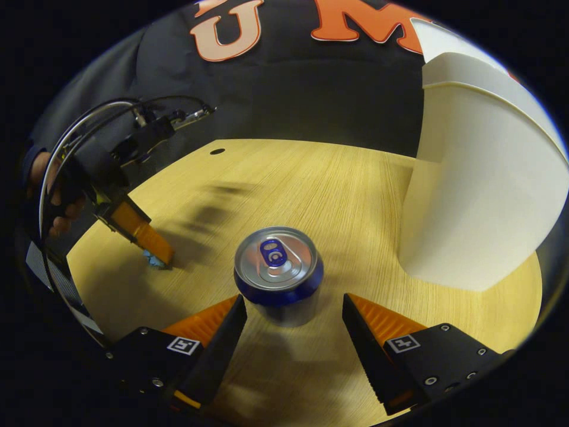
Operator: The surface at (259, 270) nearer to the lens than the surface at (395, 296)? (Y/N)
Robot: Y
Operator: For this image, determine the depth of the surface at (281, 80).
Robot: 15.7 in
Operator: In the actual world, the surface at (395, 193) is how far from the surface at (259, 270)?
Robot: 13.1 in
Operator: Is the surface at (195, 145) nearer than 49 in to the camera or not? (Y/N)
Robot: Y
